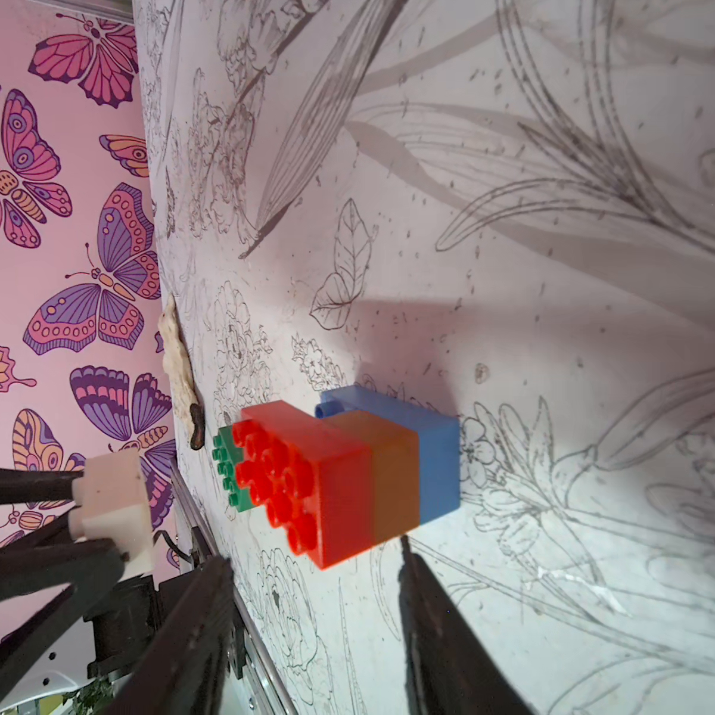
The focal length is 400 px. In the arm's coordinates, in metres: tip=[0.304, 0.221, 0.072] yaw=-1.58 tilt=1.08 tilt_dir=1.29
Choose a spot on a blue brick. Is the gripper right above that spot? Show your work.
Blue brick: at (439, 457)
Where the gripper would land: (504, 498)
Gap right in the picture ≈ -0.018 m
Gap up in the picture ≈ 0.008 m
Picture right, in the arm's axes = (cos(yaw), sin(yaw)) = (cos(-1.58), sin(-1.58)) = (-0.009, -1.000)
Picture up, in the arm's axes = (-sin(yaw), cos(yaw)) = (1.000, -0.009)
Move = gap right × picture right + gap up × picture up = -0.018 × (-0.009, -1.000) + 0.008 × (1.000, -0.009) = (0.008, 0.018) m
Target = tip + move = (0.304, 0.221) + (0.008, 0.018) = (0.312, 0.239) m
Distance to move = √(0.008² + 0.018²) = 0.01970 m
Lined up (within 0.02 m)? 0.01970 < 0.02, so yes
